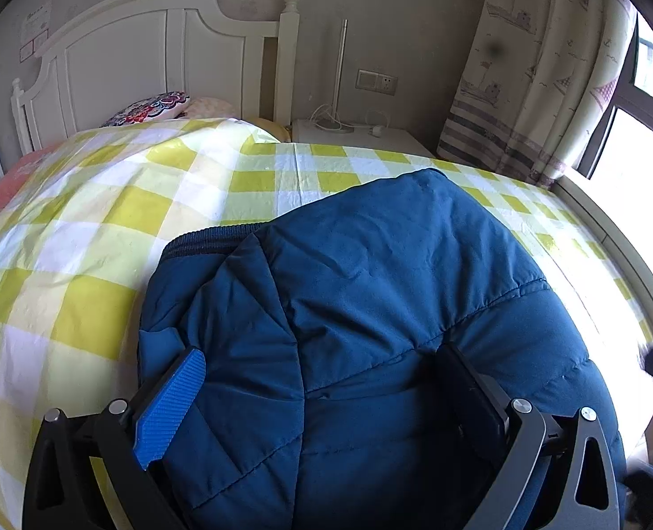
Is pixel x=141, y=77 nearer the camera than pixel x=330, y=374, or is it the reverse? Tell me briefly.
Pixel x=330, y=374, I think.

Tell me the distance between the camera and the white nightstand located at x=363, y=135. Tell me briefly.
Roughly 943 mm.

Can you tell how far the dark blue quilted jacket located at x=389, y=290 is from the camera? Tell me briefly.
Approximately 116 mm.

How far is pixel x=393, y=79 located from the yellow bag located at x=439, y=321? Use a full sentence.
I can't tell, because I don't see any yellow bag.

